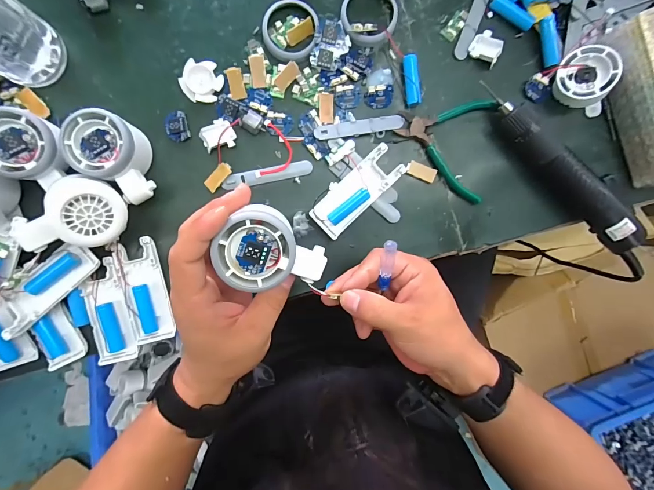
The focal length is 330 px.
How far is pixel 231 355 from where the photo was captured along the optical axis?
0.824 ft

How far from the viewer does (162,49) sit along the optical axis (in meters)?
0.339

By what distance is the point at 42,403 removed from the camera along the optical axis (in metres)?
1.049

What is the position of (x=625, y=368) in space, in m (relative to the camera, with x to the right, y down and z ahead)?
(0.658, 0.273, 0.737)

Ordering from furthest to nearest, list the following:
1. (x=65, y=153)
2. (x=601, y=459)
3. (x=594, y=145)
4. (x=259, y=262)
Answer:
1. (x=594, y=145)
2. (x=601, y=459)
3. (x=65, y=153)
4. (x=259, y=262)

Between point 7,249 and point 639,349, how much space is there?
1.116m

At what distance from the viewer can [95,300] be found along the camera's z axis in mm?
333

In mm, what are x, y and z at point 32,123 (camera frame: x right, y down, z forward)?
(-250, -103, 284)

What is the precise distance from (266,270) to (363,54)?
0.834 feet

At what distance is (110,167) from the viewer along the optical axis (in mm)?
295

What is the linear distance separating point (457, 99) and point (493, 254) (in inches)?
10.73

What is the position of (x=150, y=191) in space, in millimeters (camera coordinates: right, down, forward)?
(-168, -51, 319)

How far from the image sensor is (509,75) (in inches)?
14.51

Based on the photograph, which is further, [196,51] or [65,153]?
[196,51]

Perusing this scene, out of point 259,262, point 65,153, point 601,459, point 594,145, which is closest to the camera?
point 259,262

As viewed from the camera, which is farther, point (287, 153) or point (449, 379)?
point (287, 153)

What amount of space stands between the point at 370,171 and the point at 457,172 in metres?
0.103

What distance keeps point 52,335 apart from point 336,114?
364 mm

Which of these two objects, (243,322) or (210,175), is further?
(210,175)

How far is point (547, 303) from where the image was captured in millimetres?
728

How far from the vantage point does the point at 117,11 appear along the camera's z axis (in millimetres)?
331

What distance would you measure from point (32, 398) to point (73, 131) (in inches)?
45.98

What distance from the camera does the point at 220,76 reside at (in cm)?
34.2
